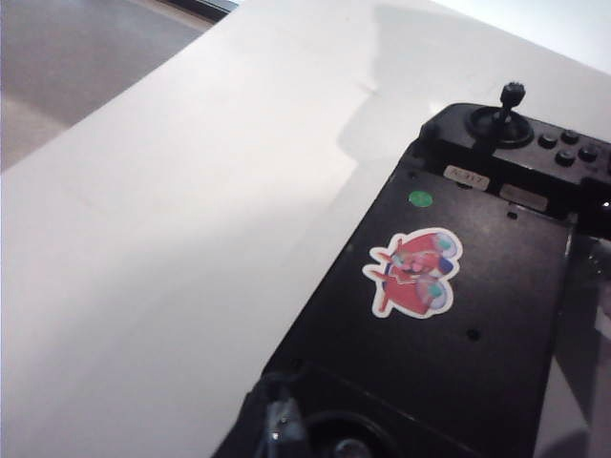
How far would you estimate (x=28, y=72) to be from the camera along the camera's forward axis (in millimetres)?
1255

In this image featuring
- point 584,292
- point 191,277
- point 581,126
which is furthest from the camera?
point 581,126

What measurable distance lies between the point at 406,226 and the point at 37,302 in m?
0.146

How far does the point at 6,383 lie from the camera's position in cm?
14.5

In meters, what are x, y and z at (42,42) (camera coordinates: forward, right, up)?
(1.350, -0.844, 0.585)

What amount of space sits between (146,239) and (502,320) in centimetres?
14.7

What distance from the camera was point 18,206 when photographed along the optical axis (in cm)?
18.8

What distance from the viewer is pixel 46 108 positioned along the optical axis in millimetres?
1177

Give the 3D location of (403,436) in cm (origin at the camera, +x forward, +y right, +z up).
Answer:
(12.3, 2.5, -5.8)

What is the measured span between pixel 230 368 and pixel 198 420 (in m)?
0.020

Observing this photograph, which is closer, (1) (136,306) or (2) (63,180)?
(1) (136,306)

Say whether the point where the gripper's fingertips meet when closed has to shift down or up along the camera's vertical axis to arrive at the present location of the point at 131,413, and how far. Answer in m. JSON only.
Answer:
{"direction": "down", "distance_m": 0.024}

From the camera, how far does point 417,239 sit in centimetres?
17.7

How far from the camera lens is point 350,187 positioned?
0.753 ft

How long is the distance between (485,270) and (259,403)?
0.374 ft

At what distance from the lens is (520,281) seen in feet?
0.552

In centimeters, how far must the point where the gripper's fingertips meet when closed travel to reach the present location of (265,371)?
4.3

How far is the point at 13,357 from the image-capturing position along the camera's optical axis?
0.150 meters

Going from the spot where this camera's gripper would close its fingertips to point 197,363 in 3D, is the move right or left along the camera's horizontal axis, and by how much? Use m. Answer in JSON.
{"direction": "left", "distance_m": 0.034}

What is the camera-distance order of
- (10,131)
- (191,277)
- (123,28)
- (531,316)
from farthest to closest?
1. (123,28)
2. (10,131)
3. (191,277)
4. (531,316)

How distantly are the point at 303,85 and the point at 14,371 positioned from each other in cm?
21.3

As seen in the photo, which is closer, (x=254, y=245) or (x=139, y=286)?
(x=139, y=286)

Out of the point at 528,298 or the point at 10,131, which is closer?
the point at 528,298

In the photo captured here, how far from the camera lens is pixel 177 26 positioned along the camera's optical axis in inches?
59.93

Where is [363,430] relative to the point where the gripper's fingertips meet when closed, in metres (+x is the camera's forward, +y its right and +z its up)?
(0.023, 0.023, -0.016)

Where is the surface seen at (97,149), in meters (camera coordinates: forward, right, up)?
(0.216, -0.107, 0.040)

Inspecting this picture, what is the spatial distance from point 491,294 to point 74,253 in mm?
166
